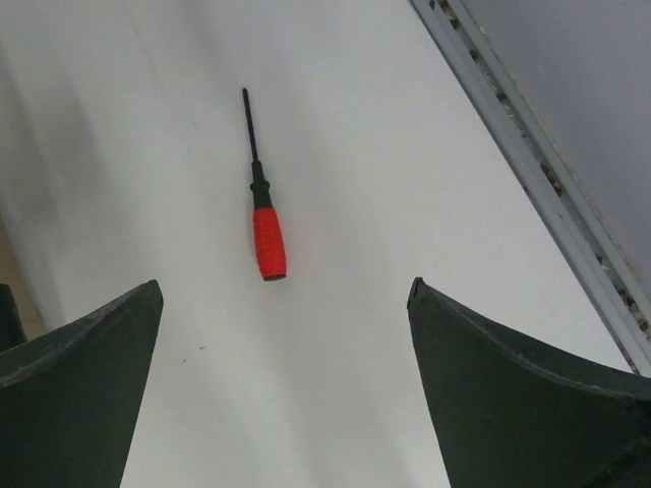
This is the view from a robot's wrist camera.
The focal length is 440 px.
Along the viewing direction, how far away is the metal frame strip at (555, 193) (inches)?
I'd say 14.7 inches.
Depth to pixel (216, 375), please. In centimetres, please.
Its depth is about 35.6 centimetres.
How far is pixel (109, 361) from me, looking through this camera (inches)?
That's 4.0 inches.
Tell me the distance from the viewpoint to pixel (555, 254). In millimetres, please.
I'd say 361 millimetres.
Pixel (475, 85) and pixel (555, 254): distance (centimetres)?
Around 15.2 centimetres.
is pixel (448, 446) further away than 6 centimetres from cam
Yes
